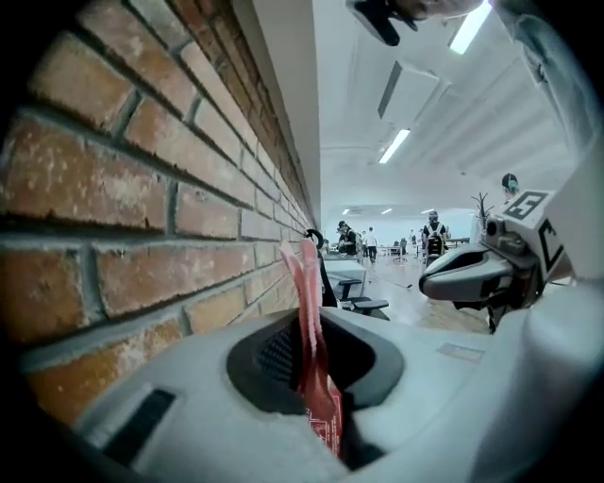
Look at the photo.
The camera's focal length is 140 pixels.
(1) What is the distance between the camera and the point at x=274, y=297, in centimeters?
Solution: 36.8 centimeters
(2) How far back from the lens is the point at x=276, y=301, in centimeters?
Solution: 38.9 centimeters
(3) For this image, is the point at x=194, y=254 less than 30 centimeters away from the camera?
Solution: yes
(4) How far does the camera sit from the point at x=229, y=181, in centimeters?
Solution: 19.3 centimeters
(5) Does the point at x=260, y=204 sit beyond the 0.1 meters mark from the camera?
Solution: yes
